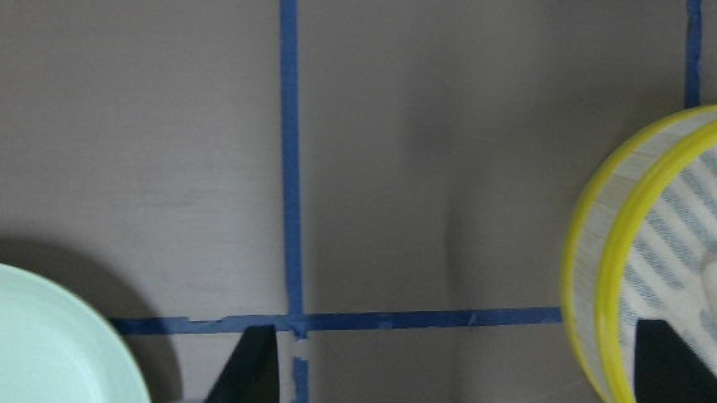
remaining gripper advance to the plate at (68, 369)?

about 16.6 cm

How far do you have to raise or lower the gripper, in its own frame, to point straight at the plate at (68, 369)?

down by 10.2 cm

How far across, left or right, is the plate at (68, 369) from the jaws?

left by 21.0 cm

